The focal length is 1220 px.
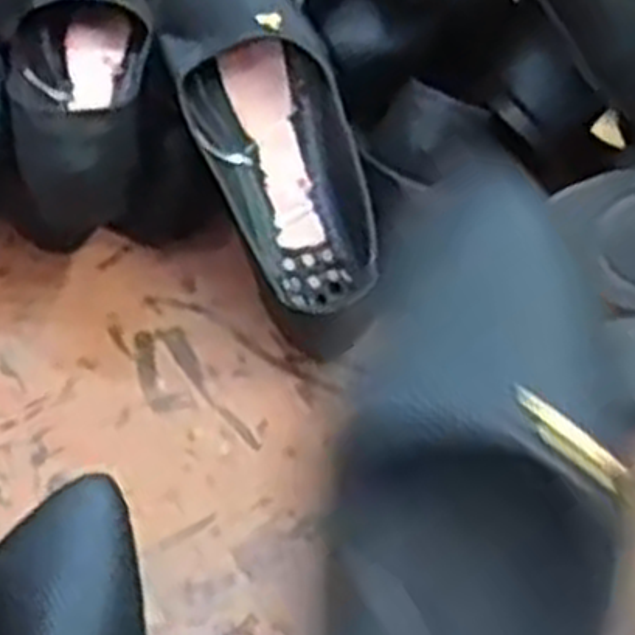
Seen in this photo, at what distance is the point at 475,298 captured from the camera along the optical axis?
705 mm

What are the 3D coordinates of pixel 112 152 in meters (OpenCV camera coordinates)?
(-0.111, -0.089, 0.654)

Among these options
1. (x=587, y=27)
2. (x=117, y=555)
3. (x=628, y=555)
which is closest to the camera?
(x=628, y=555)

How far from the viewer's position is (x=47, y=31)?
0.800 meters

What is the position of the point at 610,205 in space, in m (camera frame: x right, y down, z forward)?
(0.168, -0.064, 0.707)

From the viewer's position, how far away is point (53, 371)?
694 mm

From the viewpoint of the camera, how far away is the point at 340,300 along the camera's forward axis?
0.705 meters

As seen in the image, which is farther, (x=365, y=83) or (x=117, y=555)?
(x=365, y=83)

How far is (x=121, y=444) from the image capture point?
2.177 ft

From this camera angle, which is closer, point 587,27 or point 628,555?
point 628,555

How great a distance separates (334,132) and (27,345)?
0.712 ft

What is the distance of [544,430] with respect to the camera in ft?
0.970

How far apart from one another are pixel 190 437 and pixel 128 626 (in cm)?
23.0

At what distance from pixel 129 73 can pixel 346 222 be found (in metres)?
0.179

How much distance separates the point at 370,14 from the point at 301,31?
0.108 metres

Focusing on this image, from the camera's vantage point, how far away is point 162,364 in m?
0.702

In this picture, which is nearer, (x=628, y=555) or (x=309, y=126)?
(x=628, y=555)

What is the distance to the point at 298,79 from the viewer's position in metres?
0.718

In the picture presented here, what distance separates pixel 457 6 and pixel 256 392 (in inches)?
10.06

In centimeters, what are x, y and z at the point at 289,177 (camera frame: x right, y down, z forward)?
(-1.7, -8.3, 71.8)

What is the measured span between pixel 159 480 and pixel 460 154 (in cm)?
25.1

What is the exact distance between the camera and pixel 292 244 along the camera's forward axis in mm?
715

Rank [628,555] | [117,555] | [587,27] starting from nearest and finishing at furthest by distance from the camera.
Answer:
[628,555]
[117,555]
[587,27]
